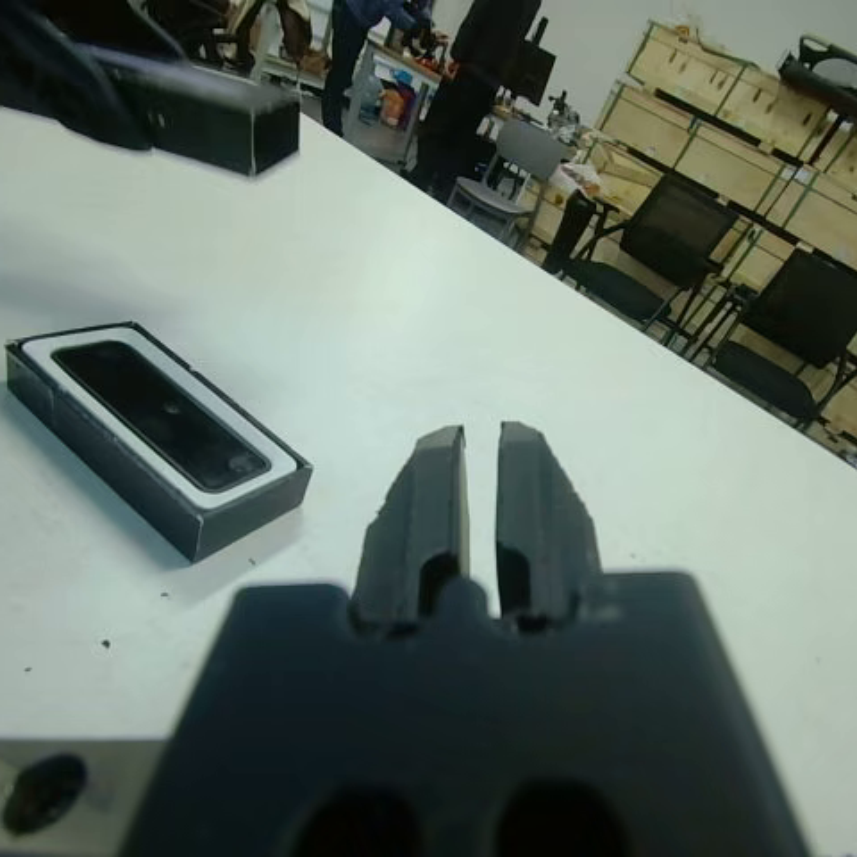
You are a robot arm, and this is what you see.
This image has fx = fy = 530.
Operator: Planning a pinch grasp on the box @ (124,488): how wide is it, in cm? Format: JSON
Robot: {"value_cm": 5}
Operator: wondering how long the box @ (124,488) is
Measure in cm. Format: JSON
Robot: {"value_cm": 11}
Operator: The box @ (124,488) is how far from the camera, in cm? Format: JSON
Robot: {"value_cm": 18}
